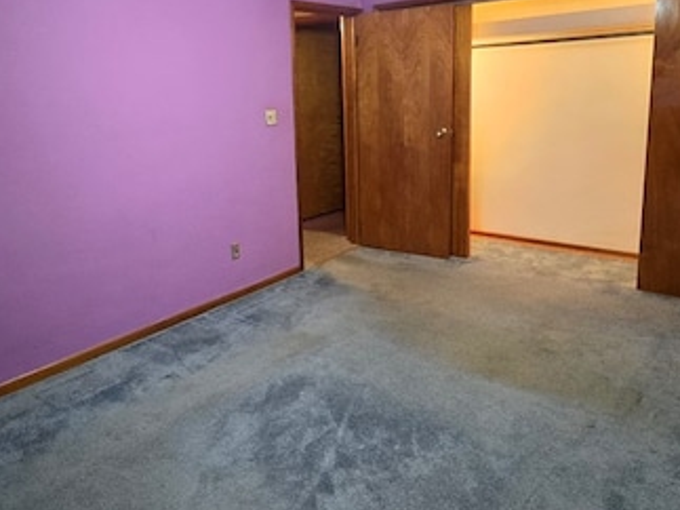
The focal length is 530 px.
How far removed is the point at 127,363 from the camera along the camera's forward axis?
9.15 ft

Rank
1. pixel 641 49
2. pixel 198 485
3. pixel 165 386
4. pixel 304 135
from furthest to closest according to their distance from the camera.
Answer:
pixel 304 135 → pixel 641 49 → pixel 165 386 → pixel 198 485

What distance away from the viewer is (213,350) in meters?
2.93

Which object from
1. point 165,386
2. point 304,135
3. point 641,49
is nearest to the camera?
point 165,386

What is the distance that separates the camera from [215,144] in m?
3.21

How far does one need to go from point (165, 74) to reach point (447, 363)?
2.15 meters

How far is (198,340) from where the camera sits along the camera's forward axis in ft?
9.99

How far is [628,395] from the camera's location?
257cm

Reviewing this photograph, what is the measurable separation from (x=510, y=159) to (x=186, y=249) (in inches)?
120

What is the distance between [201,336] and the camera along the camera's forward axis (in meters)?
3.10

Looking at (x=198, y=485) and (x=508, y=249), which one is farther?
(x=508, y=249)

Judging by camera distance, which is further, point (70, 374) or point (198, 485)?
point (70, 374)

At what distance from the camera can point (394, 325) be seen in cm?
323

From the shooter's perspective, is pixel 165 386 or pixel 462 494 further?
pixel 165 386

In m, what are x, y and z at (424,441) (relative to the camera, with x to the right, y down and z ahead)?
(0.31, 0.71, 2.23)

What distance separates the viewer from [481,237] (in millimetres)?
5157

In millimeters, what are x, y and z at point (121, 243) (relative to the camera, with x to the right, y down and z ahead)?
(-1216, -74, 2819)

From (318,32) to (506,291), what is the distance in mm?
3442

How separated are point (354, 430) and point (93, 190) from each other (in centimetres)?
173

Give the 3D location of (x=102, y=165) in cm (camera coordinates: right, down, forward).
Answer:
(-126, -48, 264)

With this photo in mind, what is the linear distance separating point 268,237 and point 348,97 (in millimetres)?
1507

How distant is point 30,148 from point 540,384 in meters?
2.62

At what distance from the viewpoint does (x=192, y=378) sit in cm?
266
